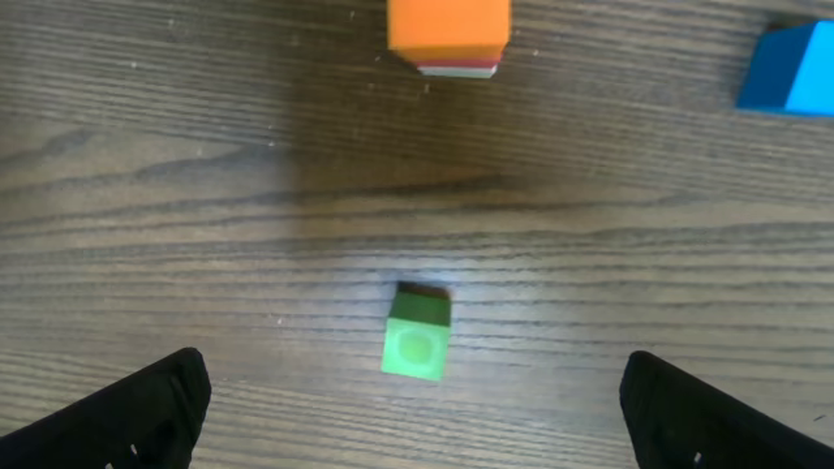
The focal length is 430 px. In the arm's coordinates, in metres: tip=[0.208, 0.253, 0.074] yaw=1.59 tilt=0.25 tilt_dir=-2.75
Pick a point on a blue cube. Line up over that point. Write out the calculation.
Blue cube: at (789, 68)
Going straight down, the gripper lands at: (438, 254)
Offset right in the image ~ 0.111 m
Offset up in the image ~ 0.076 m
Image right, in the arm's axes = (cos(yaw), sin(yaw)) = (cos(1.59), sin(1.59)) = (-0.019, 1.000)
Image up, in the arm's axes = (-sin(yaw), cos(yaw)) = (-1.000, -0.019)
Move = offset right * image right + offset up * image up = 0.111 * (-0.019, 1.000) + 0.076 * (-1.000, -0.019) = (-0.078, 0.110) m
Goal = tip + move = (0.208, 0.253) + (-0.078, 0.110) = (0.130, 0.363) m
Length of the move = sqrt((-0.078)**2 + 0.110**2) = 0.135 m
Lined up to begin with (within 0.02 m)? 0.135 >= 0.02, so no
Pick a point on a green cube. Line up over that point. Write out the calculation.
Green cube: at (417, 338)
Going straight down, the gripper lands at: (438, 254)
Offset right in the image ~ -0.006 m
Offset up in the image ~ -0.027 m
Image right, in the arm's axes = (cos(yaw), sin(yaw)) = (cos(1.59), sin(1.59)) = (-0.019, 1.000)
Image up, in the arm's axes = (-sin(yaw), cos(yaw)) = (-1.000, -0.019)
Move = offset right * image right + offset up * image up = -0.006 * (-0.019, 1.000) + (-0.027) * (-1.000, -0.019) = (0.027, -0.005) m
Goal = tip + move = (0.208, 0.253) + (0.027, -0.005) = (0.235, 0.248) m
Length of the move = sqrt(0.027**2 + (-0.005)**2) = 0.027 m
Lined up to begin with (within 0.02 m)? 0.027 >= 0.02, so no
